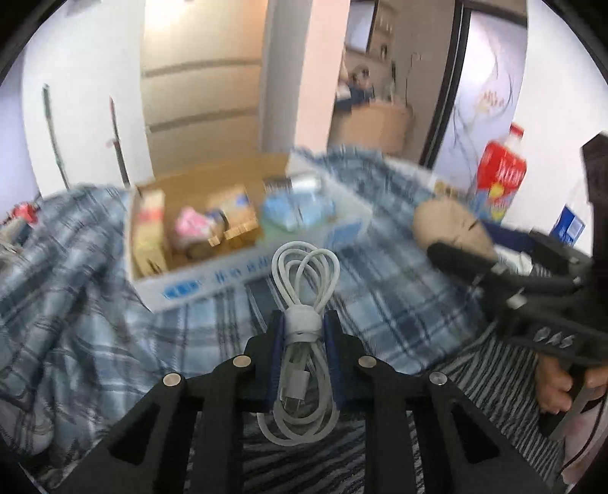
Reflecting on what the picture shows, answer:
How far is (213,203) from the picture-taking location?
0.242m

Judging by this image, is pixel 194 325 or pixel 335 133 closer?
pixel 194 325

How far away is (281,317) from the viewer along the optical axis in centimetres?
11.0

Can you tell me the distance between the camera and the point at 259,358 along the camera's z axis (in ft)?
0.262

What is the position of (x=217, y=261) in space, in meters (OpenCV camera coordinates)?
(-0.062, 0.003, 0.161)

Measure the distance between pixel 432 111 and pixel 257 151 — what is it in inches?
59.44

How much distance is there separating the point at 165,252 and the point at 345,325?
5.95 inches

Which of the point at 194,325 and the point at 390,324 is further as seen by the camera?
the point at 390,324

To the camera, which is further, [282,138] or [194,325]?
[282,138]

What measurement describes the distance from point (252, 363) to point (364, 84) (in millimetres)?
2009

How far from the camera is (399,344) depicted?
6.67 inches

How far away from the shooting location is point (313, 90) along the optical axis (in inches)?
40.05

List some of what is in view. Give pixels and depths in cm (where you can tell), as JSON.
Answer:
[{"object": "coiled white cable", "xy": [304, 323]}, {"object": "plaid shirt", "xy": [399, 304], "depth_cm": 19.7}]

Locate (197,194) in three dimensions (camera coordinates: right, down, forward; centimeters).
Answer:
(-14.7, -8.5, 29.0)

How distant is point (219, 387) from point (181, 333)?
0.117 meters

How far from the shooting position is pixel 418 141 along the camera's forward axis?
5.464ft

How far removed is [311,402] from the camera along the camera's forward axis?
5.18 inches

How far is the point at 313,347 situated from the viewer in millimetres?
108
